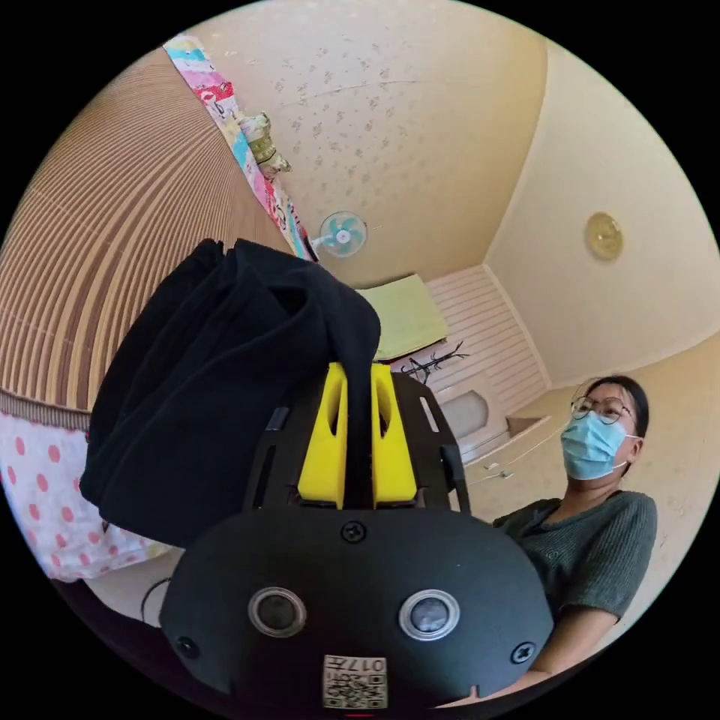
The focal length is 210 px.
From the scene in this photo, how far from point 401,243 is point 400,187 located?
0.82 meters

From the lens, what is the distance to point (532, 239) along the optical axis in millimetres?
2013

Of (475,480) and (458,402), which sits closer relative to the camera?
(475,480)

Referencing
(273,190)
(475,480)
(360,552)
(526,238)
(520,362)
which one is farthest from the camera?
(520,362)

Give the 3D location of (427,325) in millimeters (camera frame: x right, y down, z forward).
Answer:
(930, -619, 2968)

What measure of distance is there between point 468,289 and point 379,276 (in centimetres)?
164.0

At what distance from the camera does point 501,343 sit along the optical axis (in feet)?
9.99

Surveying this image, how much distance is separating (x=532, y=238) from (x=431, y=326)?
6.535 ft

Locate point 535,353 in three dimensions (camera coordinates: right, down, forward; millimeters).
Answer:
(2925, -242, 2924)

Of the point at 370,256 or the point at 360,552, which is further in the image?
the point at 370,256

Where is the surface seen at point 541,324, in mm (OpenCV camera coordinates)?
(2794, -681, 2592)

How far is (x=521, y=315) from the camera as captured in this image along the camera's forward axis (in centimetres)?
299.0

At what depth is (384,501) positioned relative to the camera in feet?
0.20

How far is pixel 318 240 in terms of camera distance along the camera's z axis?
1829 mm

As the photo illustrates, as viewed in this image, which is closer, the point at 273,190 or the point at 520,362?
the point at 273,190

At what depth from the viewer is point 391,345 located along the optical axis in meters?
2.83

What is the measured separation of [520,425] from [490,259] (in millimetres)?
2836

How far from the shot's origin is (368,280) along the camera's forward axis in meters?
3.01

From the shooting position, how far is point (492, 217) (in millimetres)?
2242

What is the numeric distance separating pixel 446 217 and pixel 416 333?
1631mm

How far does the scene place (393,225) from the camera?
218.0 cm

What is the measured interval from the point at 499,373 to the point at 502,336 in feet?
2.11

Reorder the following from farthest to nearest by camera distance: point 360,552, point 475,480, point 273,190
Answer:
point 475,480 → point 273,190 → point 360,552
